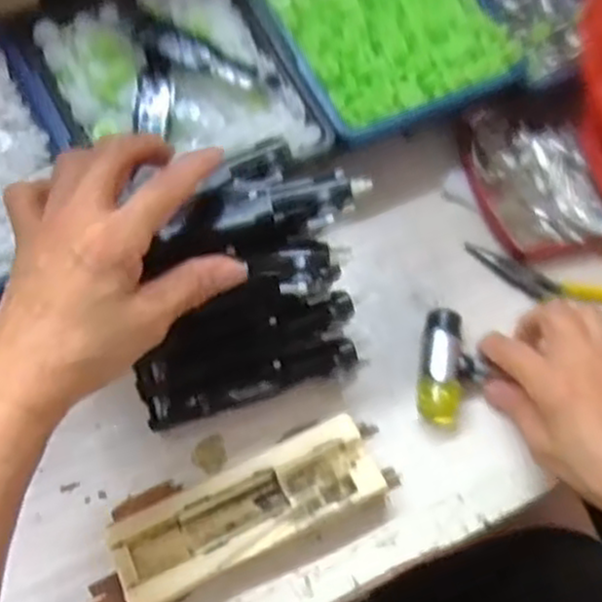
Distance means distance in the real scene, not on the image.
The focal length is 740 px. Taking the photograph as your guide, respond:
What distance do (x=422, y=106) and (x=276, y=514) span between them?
26.7 centimetres

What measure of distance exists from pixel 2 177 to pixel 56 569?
0.22 metres

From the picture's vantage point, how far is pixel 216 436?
0.42 meters

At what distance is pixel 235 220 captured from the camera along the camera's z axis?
347 millimetres

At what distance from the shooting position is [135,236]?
305 mm

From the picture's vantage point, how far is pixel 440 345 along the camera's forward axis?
0.43 meters

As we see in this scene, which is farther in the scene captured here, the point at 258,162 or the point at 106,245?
the point at 258,162

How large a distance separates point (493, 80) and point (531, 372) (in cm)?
20.0

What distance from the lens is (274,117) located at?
17.76 inches

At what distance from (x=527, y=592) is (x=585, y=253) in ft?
0.83

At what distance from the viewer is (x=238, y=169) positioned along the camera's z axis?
1.364 feet

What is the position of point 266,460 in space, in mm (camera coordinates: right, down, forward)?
(-18, 85, 396)

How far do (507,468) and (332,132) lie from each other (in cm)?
22.5

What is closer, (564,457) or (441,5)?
(564,457)

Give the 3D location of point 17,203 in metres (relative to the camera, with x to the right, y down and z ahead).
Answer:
(-0.127, -0.044, 0.335)

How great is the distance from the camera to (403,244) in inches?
18.84

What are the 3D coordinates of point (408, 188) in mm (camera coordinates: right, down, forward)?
(73, -76, 496)

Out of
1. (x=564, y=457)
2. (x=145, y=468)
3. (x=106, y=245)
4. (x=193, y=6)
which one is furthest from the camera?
(x=193, y=6)

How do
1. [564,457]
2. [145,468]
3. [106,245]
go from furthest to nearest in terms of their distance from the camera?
[145,468]
[564,457]
[106,245]

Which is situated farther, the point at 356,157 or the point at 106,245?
the point at 356,157

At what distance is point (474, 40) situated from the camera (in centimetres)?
47.9

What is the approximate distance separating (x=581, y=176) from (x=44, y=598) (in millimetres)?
413

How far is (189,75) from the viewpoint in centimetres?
45.7
